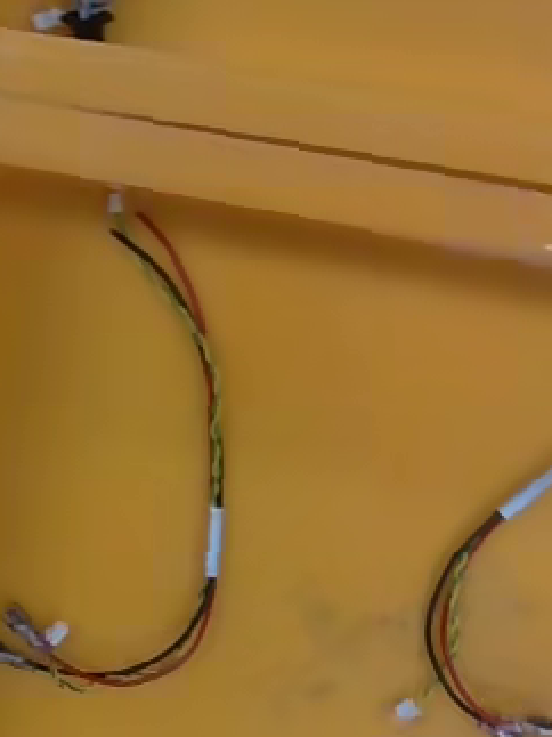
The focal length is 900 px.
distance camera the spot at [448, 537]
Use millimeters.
306 mm
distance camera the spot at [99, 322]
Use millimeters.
288 mm
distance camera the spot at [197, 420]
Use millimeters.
295 mm
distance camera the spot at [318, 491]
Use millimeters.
301 mm
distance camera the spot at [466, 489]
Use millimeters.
302 mm
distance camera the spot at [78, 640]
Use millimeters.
309 mm
